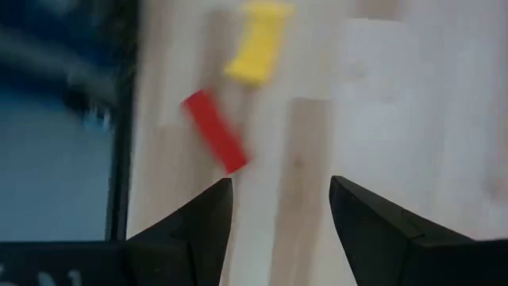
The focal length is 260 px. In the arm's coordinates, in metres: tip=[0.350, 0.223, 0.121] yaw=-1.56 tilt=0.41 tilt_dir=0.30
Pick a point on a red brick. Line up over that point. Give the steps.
Red brick: pixel (216, 131)
Where the gripper would land: (285, 169)
Offset right in the picture ~ -0.063 m
Offset up in the picture ~ 0.035 m
Picture right, in the arm's axes = (cos(yaw), sin(yaw)) = (cos(-1.56), sin(-1.56)) = (0.011, -1.000)
Picture up, in the arm's axes = (-sin(yaw), cos(yaw)) = (1.000, 0.011)
Move = offset right * picture right + offset up * picture up = -0.063 * (0.011, -1.000) + 0.035 * (1.000, 0.011) = (0.034, 0.063) m
Goal = tip + move = (0.350, 0.223) + (0.034, 0.063) = (0.384, 0.286) m
Length of the move = sqrt(0.034**2 + 0.063**2) = 0.072 m
Already lined up (within 0.02 m)? 0.072 >= 0.02, so no
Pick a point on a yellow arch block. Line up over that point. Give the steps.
Yellow arch block: pixel (258, 41)
Where the gripper would land: (285, 169)
Offset right in the picture ~ -0.024 m
Offset up in the picture ~ 0.113 m
Picture right, in the arm's axes = (cos(yaw), sin(yaw)) = (cos(-1.56), sin(-1.56)) = (0.011, -1.000)
Picture up, in the arm's axes = (-sin(yaw), cos(yaw)) = (1.000, 0.011)
Move = offset right * picture right + offset up * picture up = -0.024 * (0.011, -1.000) + 0.113 * (1.000, 0.011) = (0.113, 0.025) m
Goal = tip + move = (0.350, 0.223) + (0.113, 0.025) = (0.463, 0.248) m
Length of the move = sqrt(0.113**2 + 0.025**2) = 0.116 m
Already lined up (within 0.02 m)? 0.116 >= 0.02, so no
